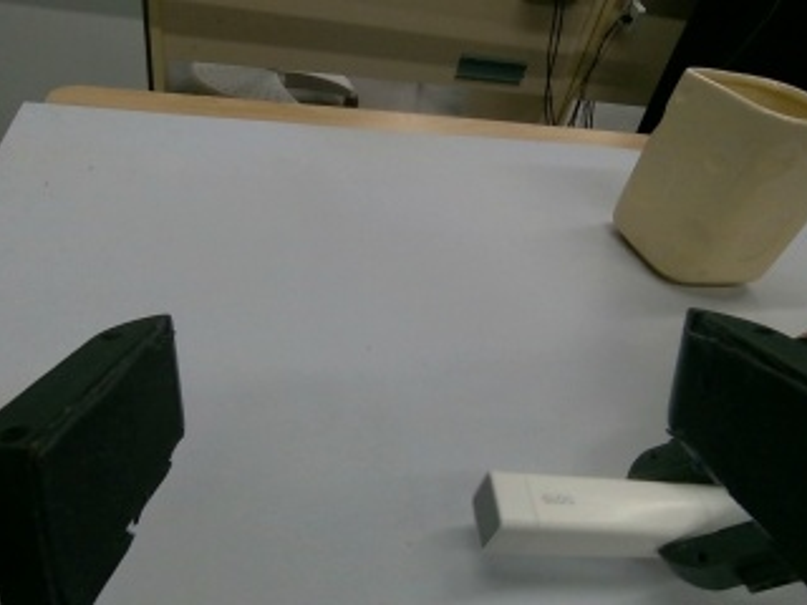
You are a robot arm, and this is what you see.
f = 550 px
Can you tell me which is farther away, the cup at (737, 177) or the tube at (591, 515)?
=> My answer is the cup.
